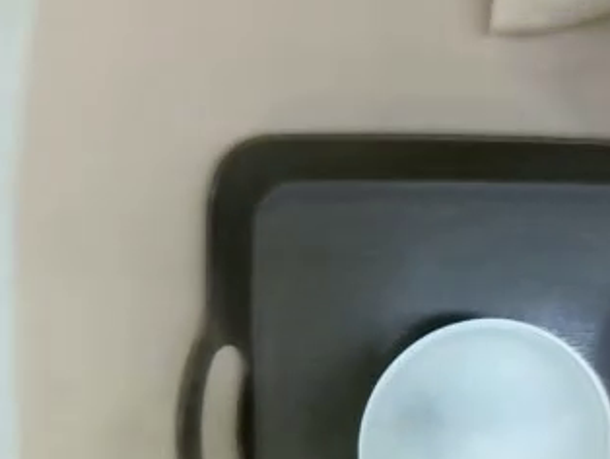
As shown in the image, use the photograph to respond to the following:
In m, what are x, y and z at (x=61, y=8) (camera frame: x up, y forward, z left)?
(0.128, 0.380, 0.142)

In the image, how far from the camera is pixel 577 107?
373 mm

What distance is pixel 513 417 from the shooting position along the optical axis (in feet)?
1.089

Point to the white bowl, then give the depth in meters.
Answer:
(488, 448), 0.331 meters

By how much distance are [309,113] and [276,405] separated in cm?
15.2

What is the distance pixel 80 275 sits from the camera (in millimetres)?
357

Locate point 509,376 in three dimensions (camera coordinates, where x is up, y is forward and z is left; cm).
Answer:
(-7.3, 33.5, -10.2)

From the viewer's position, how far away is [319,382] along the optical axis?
1.149 feet

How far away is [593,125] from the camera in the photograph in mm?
372

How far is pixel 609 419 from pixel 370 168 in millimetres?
175

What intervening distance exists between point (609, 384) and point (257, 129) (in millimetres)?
234

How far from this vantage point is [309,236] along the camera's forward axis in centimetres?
36.0

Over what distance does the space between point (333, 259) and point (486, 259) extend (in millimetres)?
81

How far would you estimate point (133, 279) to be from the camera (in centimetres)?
35.7

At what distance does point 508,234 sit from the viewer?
1.188 feet
